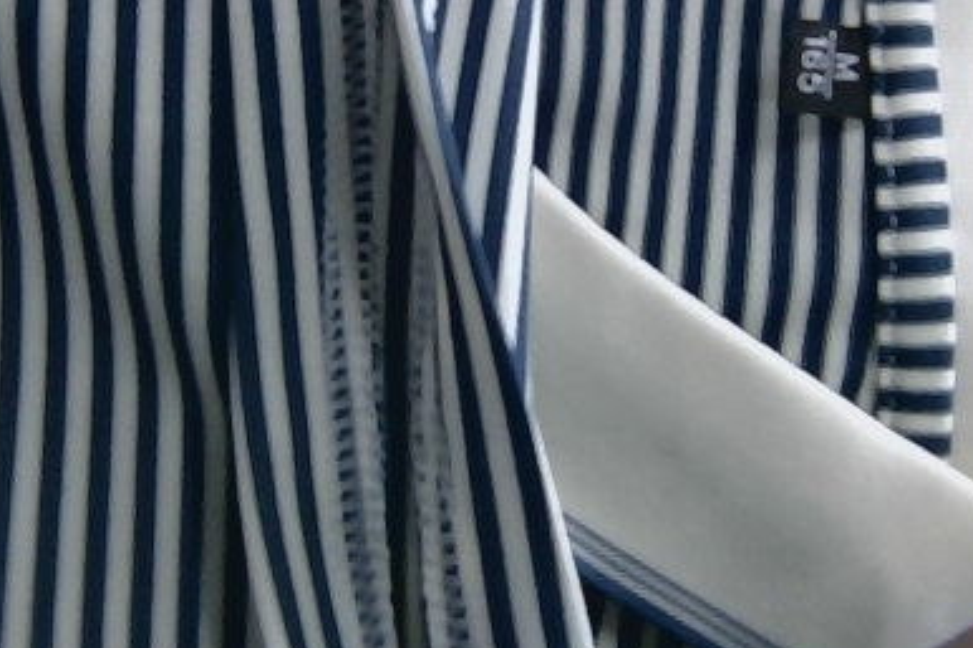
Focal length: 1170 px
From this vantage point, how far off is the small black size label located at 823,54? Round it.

Around 17 cm.

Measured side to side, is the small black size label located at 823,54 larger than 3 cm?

No

